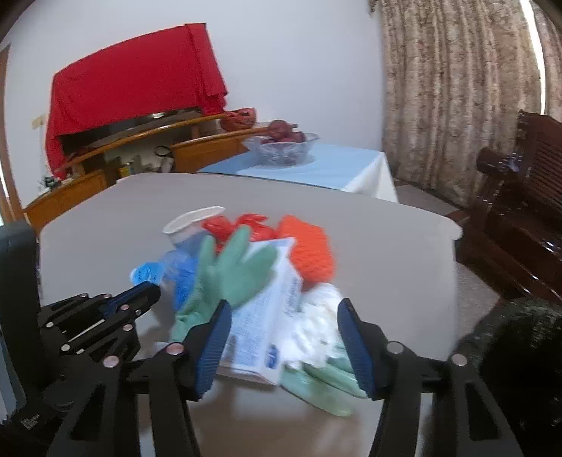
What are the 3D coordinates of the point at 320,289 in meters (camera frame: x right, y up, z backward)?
(0.033, -0.052, -0.189)

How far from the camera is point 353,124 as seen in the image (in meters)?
2.156

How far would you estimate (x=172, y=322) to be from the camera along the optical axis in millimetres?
232

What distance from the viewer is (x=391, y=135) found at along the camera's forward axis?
2186 mm

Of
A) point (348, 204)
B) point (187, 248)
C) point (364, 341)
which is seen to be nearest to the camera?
point (364, 341)

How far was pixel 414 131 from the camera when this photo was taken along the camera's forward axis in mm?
1842

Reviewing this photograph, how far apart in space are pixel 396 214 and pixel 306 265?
0.272 m

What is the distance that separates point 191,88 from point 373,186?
121.7cm

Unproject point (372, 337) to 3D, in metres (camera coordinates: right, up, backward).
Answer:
(0.035, -0.042, -0.077)

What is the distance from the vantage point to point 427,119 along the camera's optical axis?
1.664 metres

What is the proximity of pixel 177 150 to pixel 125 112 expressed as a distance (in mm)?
468

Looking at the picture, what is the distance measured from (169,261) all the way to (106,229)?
0.384m

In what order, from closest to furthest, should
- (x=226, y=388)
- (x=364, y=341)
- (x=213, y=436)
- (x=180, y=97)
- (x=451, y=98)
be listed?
(x=364, y=341), (x=213, y=436), (x=226, y=388), (x=180, y=97), (x=451, y=98)

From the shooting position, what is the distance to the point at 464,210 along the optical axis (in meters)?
1.535

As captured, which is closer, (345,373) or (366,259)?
(345,373)

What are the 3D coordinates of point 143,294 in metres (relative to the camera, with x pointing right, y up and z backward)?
(-0.118, -0.054, -0.168)

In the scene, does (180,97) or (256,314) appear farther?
(180,97)

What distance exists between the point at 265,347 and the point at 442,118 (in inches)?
89.46

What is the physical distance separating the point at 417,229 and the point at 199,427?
0.428 m

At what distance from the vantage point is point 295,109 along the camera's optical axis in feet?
6.069

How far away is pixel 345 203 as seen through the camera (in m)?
0.469

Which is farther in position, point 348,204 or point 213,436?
point 348,204

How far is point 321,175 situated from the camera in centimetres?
64.8
